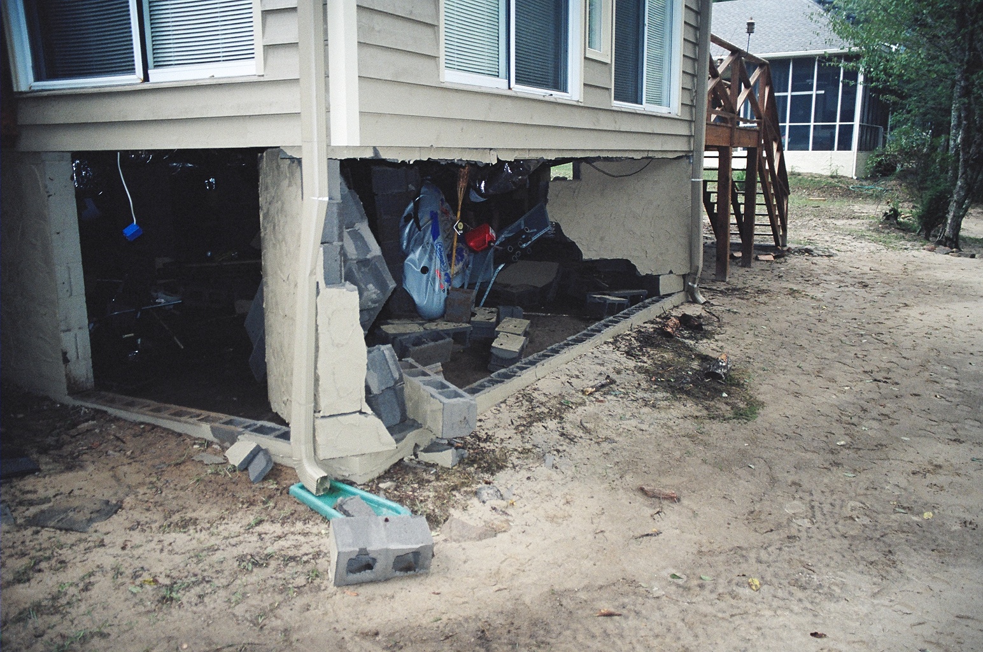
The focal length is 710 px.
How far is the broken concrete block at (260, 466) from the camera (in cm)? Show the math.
Edges: (269, 454), (250, 479)
Real size ≈ 21.1 cm
Size in pixels = √((269 - 250)² + (479 - 454)²) = 31 px
Distance = focal length × real size / size in pixels = 710 × 21.1 / 31 = 483.3 cm
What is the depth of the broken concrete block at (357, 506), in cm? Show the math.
Edges: (334, 508), (369, 506)
Real size ≈ 20.7 cm
Size in pixels = √((369 - 334)² + (508 - 506)²) = 35 px
Distance = focal length × real size / size in pixels = 710 × 20.7 / 35 = 419.9 cm
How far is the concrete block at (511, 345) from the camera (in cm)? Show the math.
Edges: (491, 345), (525, 345)
Real size ≈ 34.0 cm
Size in pixels = 525 - 491 = 34 px
Distance = focal length × real size / size in pixels = 710 × 34.0 / 34 = 710.0 cm
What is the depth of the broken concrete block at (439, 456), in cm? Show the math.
Edges: (417, 455), (466, 453)
Real size ≈ 35.4 cm
Size in pixels = √((466 - 417)² + (455 - 453)²) = 49 px
Distance = focal length × real size / size in pixels = 710 × 35.4 / 49 = 512.9 cm
